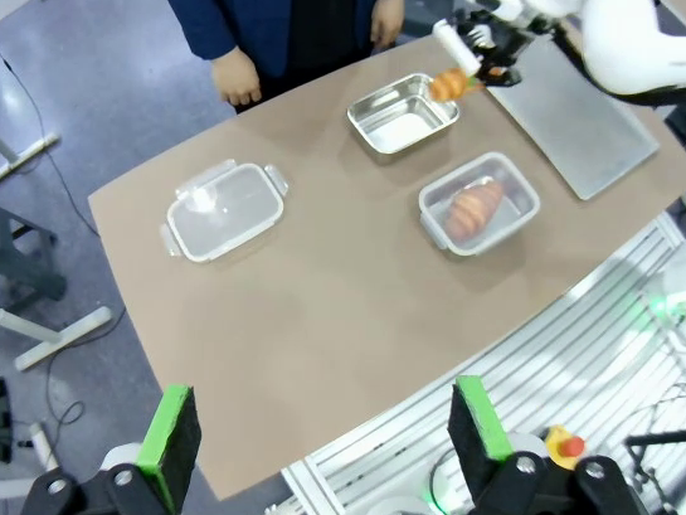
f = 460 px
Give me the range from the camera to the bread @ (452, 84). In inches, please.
25.0 in
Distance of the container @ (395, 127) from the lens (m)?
0.833 m
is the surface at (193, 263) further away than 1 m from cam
no
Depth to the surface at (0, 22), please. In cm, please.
224.1 cm
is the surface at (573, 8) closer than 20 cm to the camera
no
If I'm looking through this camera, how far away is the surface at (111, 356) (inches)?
60.6 in
